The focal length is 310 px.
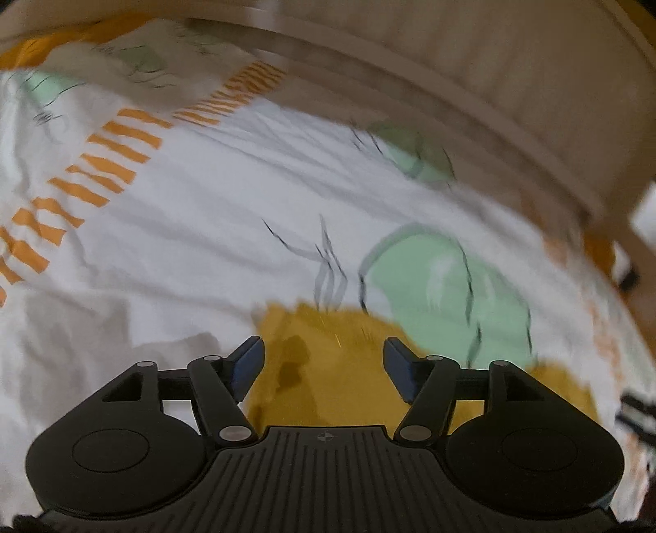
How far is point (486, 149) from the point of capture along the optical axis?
812 millimetres

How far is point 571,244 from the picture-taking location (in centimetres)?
69.3

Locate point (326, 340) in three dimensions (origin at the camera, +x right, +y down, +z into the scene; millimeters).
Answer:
(1, 48, 213)

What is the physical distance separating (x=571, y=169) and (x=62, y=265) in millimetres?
1321

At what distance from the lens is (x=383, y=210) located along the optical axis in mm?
342

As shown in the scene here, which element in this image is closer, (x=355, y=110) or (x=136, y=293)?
(x=136, y=293)

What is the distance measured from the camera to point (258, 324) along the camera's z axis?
0.657ft

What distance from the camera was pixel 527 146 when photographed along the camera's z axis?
2.539ft

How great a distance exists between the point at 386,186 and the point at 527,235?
0.362 meters

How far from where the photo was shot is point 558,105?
67.8 cm

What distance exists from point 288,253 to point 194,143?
170 millimetres

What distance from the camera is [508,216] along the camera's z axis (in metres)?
0.587

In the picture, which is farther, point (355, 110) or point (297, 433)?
point (355, 110)

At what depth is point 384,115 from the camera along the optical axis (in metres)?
0.688

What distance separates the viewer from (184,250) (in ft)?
0.747

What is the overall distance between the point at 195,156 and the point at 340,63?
713 mm

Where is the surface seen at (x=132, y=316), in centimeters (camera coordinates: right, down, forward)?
(-12.3, 2.8, 16.6)

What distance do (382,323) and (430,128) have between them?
2.389 ft

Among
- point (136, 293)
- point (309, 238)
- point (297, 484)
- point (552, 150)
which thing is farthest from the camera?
point (552, 150)

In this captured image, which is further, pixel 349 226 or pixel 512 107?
pixel 512 107

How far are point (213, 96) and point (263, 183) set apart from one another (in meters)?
0.359

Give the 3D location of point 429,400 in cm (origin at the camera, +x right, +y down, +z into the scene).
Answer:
(2.8, 3.5, 7.4)

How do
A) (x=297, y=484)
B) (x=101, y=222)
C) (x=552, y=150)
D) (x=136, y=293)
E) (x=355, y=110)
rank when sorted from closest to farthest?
(x=297, y=484)
(x=136, y=293)
(x=101, y=222)
(x=355, y=110)
(x=552, y=150)
